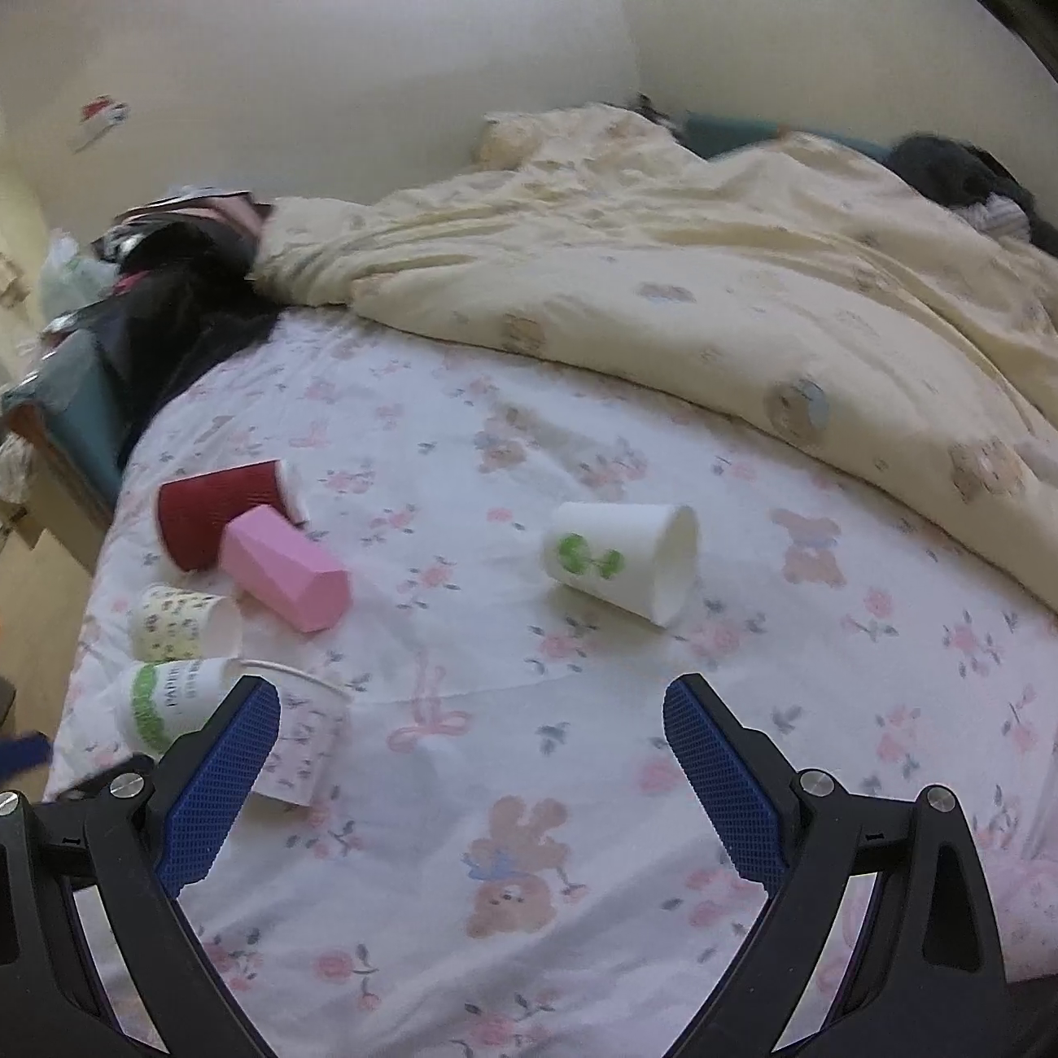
Distance of the cartoon-print cup located at column 633, row 556 from the lens in millimeters?

254 mm.

open gripper how much for the cartoon-print cup located at column 633, row 556 in millimeters?

57 mm.

In this picture, how far from the camera is the sheet located at column 501, row 872 in millimeters?

208 mm.

